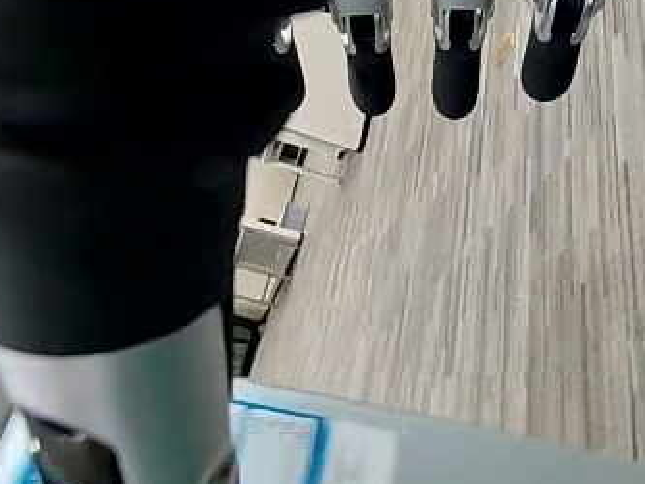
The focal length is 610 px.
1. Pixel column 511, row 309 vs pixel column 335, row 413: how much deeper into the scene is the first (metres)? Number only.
0.91
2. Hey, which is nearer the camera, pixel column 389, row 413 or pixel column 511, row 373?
pixel column 389, row 413
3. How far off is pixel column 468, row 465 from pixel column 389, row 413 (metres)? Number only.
0.05
